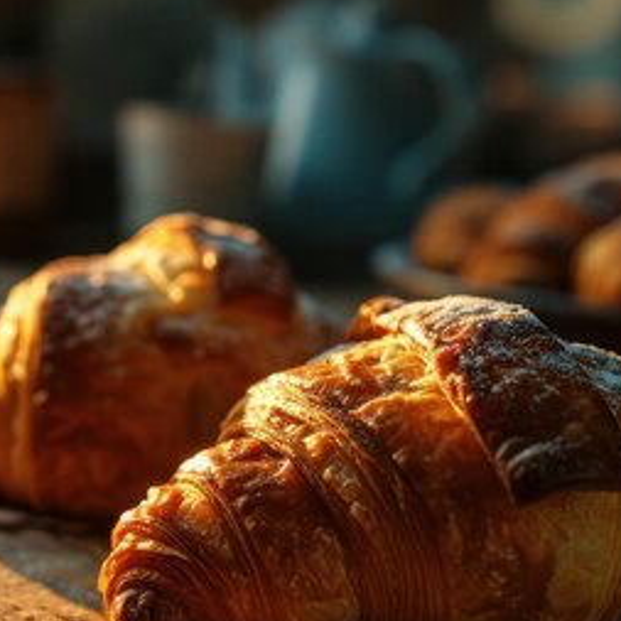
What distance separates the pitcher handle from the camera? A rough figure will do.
1.3 m
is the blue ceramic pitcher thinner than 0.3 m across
Yes
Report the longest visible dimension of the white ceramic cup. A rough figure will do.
0.1 m
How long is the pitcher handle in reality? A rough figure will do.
0.1 m
